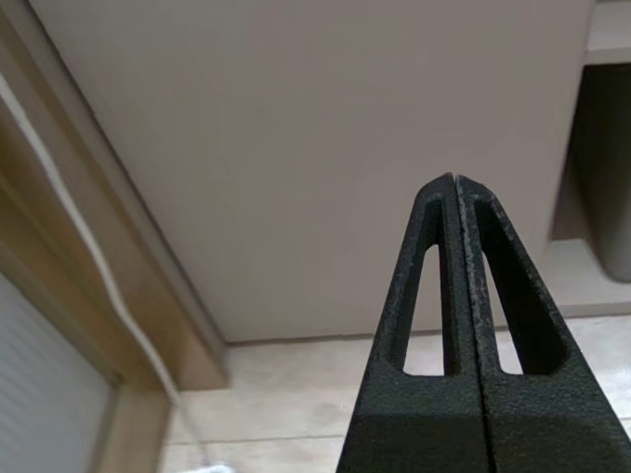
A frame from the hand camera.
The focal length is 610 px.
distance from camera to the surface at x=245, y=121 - 53.0 cm
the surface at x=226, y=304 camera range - 77.3 cm
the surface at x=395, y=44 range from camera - 45.9 cm
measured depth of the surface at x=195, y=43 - 47.2 cm
